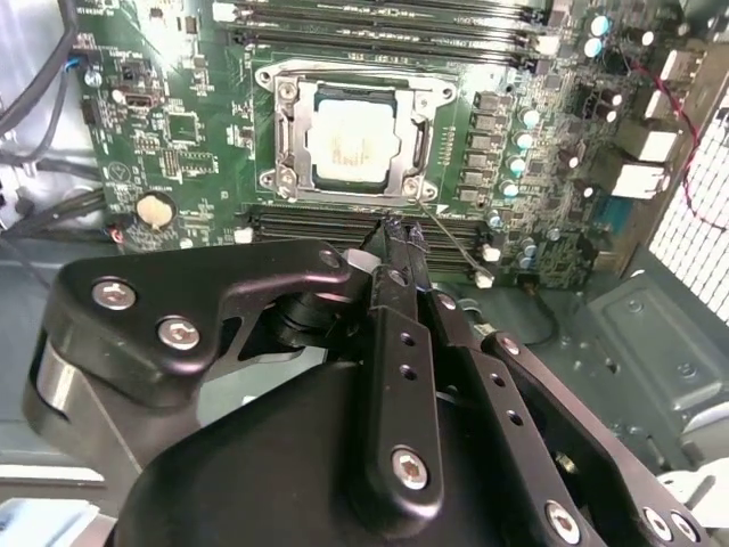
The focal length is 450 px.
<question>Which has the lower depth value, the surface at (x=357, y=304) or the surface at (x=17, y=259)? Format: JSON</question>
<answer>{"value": "surface at (x=357, y=304)"}</answer>
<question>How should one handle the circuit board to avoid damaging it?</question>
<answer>Hold it by the edges and guard against static discharge.</answer>
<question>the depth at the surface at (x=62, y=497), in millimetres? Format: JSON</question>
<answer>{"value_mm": 170}</answer>
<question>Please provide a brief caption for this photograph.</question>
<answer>A robotic gripper working near a computer's processor socket</answer>
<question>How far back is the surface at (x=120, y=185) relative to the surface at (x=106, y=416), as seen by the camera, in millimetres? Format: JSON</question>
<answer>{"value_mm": 196}</answer>
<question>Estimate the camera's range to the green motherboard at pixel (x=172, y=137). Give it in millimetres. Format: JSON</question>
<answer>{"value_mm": 245}</answer>
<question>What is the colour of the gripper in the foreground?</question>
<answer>Black, with silver screws</answer>
